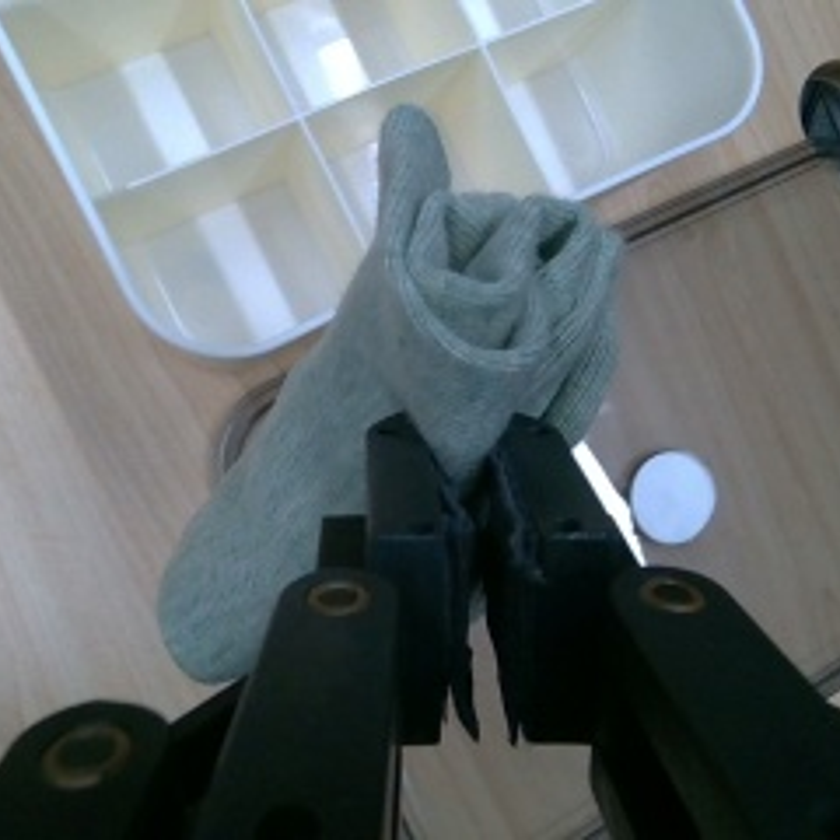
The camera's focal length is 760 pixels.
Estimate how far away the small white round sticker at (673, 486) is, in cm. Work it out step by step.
Real span ≈ 3.5 cm
Opposite edges: (673, 453), (673, 544)
Span in the image = 544 − 453 = 91 px
Depth = focal length × real span ÷ span in the image = 760 × 3.5 ÷ 91 = 29.2 cm
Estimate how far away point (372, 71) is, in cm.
27.8
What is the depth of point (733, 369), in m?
0.30
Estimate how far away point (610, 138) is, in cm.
29.6
